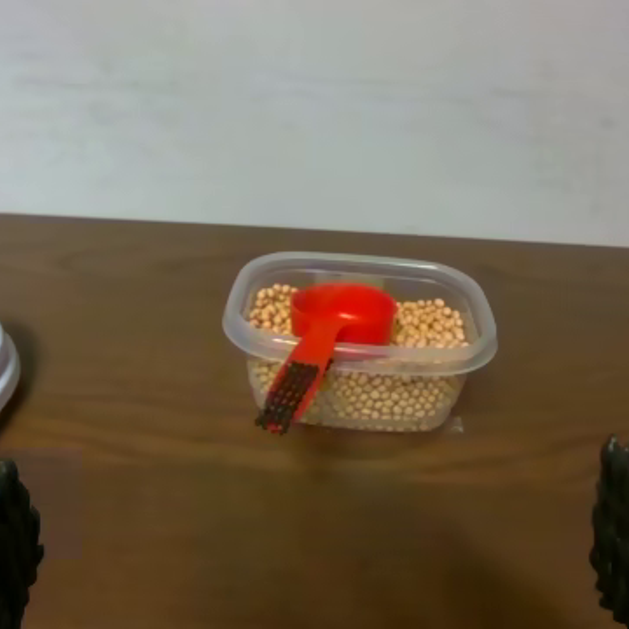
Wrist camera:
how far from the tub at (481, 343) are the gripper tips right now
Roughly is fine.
It's 24 centimeters.
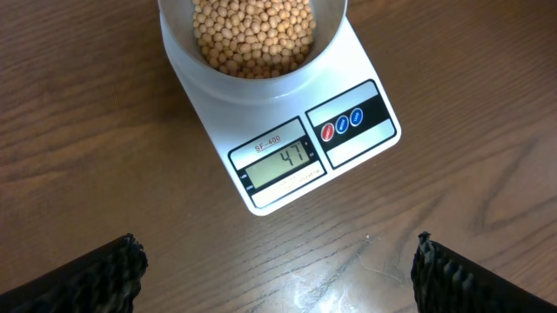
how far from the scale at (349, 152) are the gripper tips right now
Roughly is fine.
It's 17 centimeters.
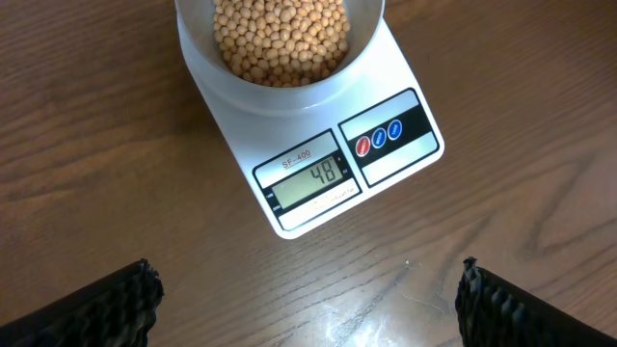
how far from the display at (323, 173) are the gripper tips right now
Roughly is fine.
It's 15 centimeters.
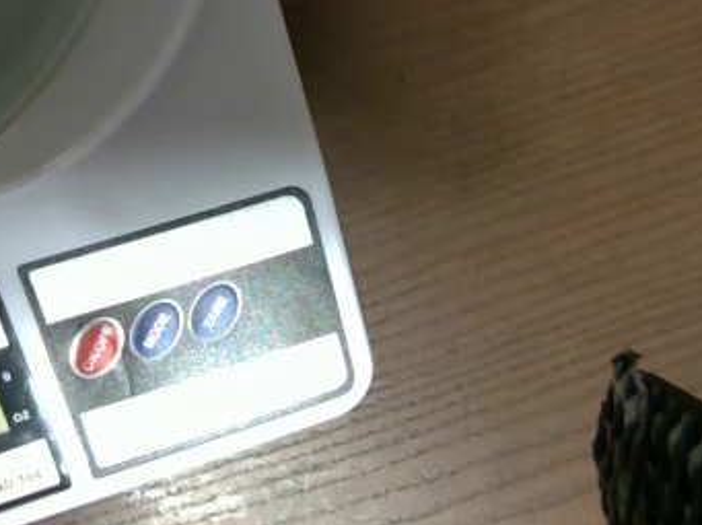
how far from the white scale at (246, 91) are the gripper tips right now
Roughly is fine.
It's 8 centimeters.
